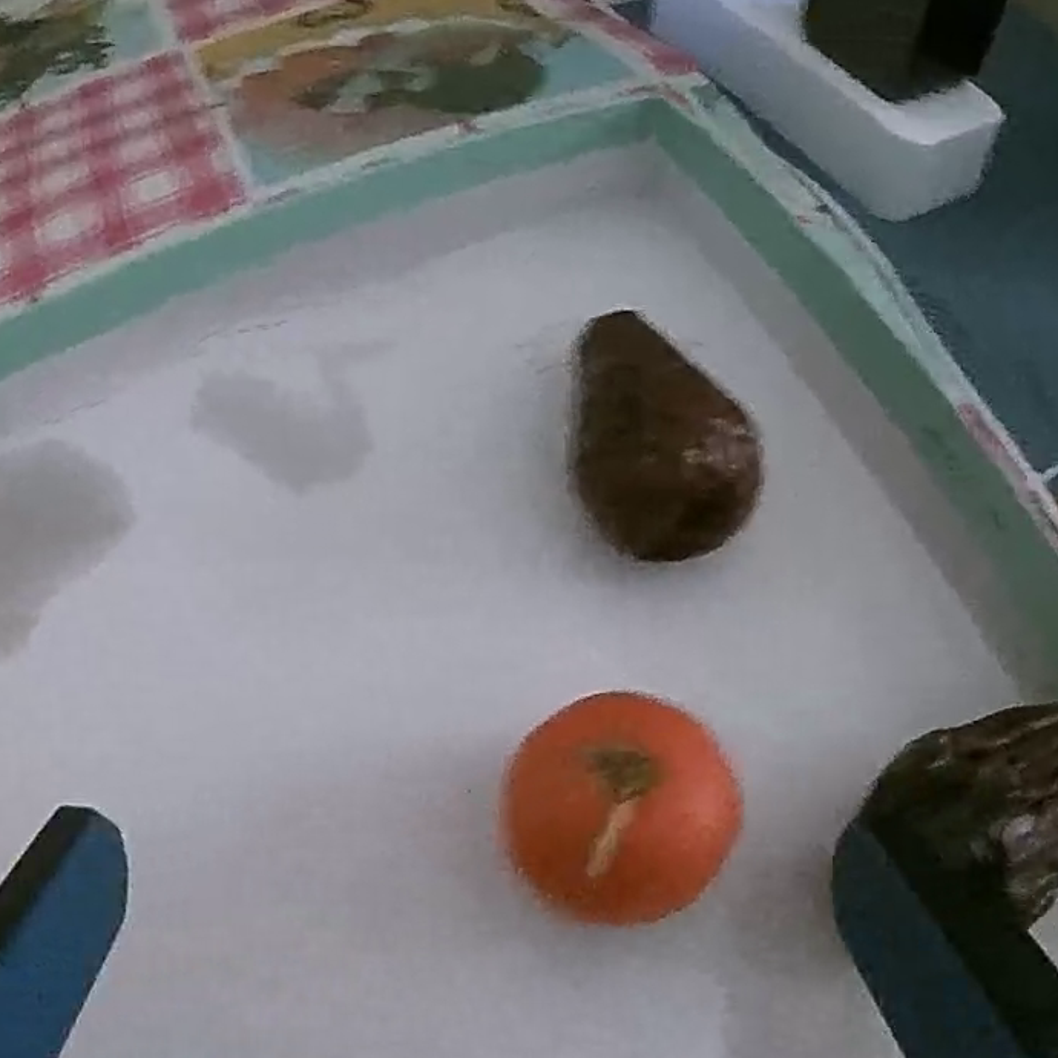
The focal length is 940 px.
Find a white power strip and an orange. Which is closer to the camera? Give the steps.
White power strip: at (727, 0), depth ≈ 23.9 cm
Orange: at (617, 796), depth ≈ 12.7 cm
Compare the depths: 12.7 < 23.9
Answer: orange
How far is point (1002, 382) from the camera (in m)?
0.200
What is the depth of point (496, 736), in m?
0.164
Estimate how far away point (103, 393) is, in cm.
20.3
